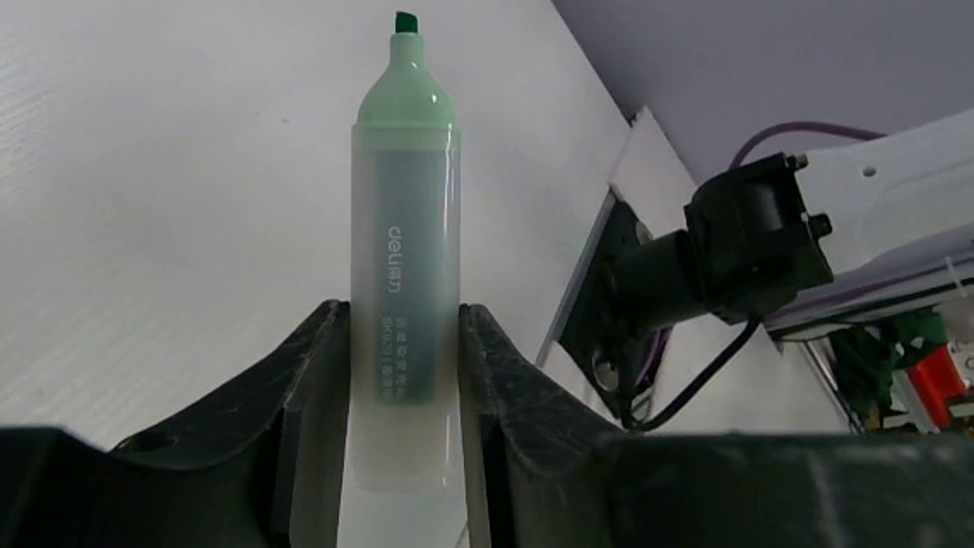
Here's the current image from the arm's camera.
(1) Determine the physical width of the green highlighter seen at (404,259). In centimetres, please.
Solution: 2.2 centimetres.
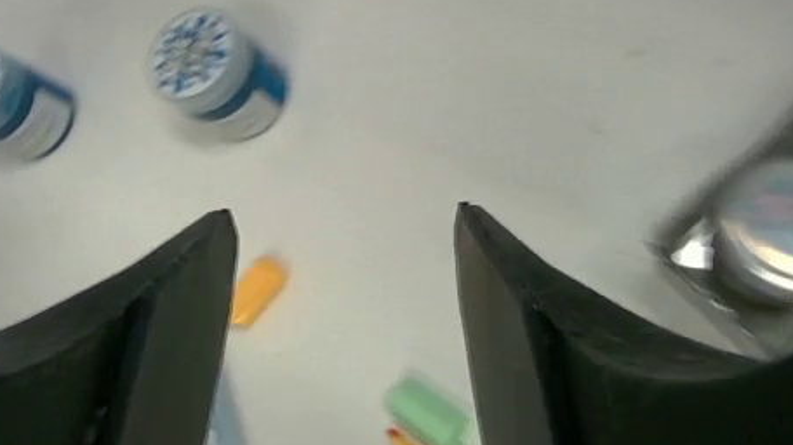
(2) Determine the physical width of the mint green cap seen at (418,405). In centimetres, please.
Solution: 2.6 centimetres.
